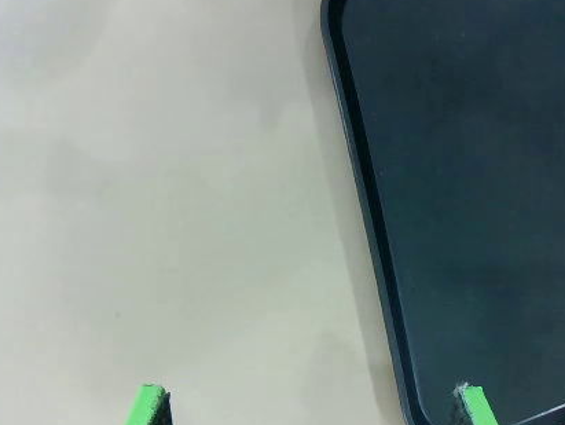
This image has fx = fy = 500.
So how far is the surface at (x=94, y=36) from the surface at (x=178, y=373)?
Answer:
217 mm
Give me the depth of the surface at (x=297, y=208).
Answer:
293 mm
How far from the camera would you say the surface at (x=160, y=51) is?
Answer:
289 mm
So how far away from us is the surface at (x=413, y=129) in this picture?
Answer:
292 mm
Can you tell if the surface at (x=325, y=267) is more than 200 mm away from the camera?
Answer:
Yes
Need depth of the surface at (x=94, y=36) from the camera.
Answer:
287 mm
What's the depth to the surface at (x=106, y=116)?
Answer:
288 mm
